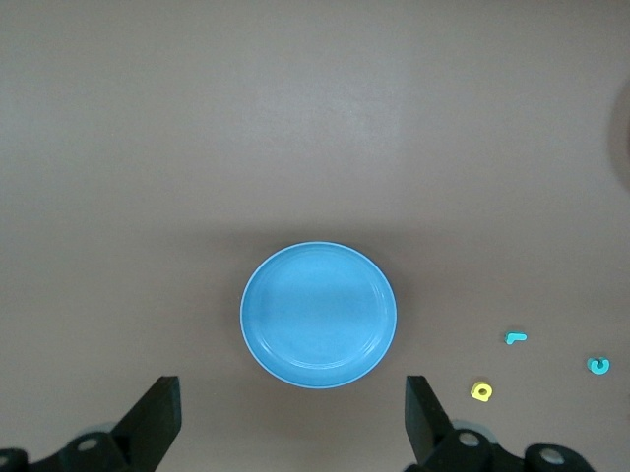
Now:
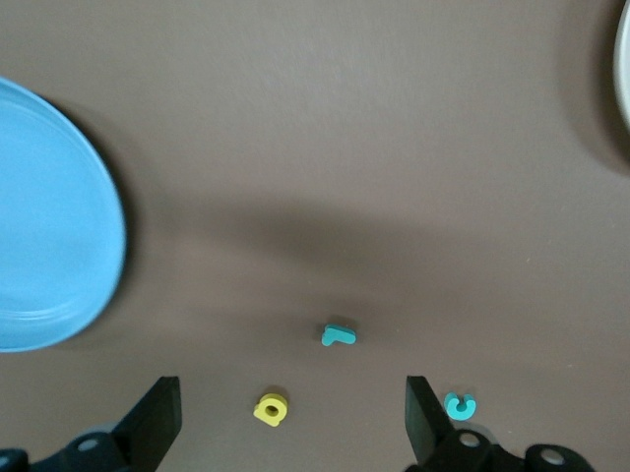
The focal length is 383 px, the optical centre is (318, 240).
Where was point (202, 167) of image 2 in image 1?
[423, 259]
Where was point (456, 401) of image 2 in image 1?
[595, 362]
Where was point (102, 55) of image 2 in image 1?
[364, 213]
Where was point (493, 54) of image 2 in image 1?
[574, 164]
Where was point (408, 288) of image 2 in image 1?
[551, 300]
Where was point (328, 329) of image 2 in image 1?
[509, 334]
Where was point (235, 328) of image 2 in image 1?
[453, 345]
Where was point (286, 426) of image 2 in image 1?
[493, 399]
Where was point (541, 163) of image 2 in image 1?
[615, 213]
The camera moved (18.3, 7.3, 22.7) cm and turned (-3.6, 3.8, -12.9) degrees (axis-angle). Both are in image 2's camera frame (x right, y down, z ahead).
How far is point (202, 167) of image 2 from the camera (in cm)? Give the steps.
Same point in image 1: (423, 259)
Lens distortion: small
Corrected for the turn = (423, 259) rotated by (3.6, -3.8, 12.9) degrees = (392, 255)
Parallax in x = 392 - 202 = 190 px
Pixels from centre = 392 - 318 = 74 px
Depth = (focal length * move right - pixels from centre * move ahead) / parallax = (383 * 18.3 - 74 * 22.7) / 190 = (7008.9 - 1679.8) / 190 = 5329.1 / 190 = 28.0 cm
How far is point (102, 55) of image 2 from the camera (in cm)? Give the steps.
Same point in image 1: (364, 213)
Lens distortion: small
Corrected for the turn = (364, 213) rotated by (3.6, -3.8, 12.9) degrees = (346, 197)
Parallax in x = 346 - 102 = 244 px
Pixels from centre = 346 - 318 = 28 px
Depth = (focal length * move right - pixels from centre * move ahead) / parallax = (383 * 18.3 - 28 * 22.7) / 244 = (7008.9 - 635.6) / 244 = 6373.3 / 244 = 26.1 cm
